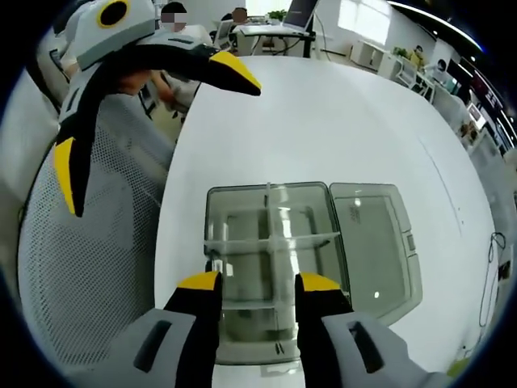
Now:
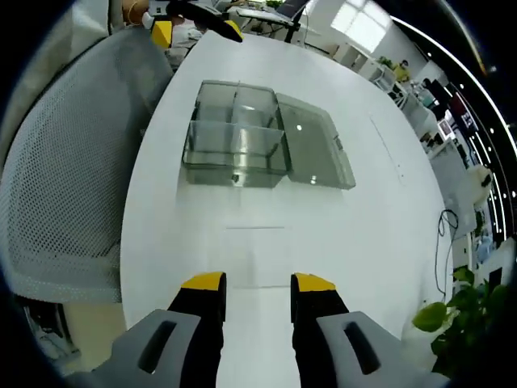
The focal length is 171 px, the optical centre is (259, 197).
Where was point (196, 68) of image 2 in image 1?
[204, 131]
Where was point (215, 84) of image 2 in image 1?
[232, 190]
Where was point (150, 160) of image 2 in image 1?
hidden
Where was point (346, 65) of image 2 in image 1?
[365, 64]
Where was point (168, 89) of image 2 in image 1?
[171, 179]
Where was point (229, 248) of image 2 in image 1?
out of view
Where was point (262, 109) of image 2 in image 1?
[309, 204]
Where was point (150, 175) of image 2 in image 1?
hidden
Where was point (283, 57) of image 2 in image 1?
[312, 83]
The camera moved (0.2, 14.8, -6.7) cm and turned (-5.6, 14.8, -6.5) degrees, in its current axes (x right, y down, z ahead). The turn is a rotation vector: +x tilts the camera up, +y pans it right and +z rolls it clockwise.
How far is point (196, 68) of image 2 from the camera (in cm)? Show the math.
Same point in image 1: (204, 131)
Lens distortion: too large to triangulate
Depth ≈ 29.6 cm
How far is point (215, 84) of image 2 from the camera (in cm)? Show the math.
Same point in image 1: (232, 190)
Lens distortion: too large to triangulate
Depth ≈ 21.6 cm
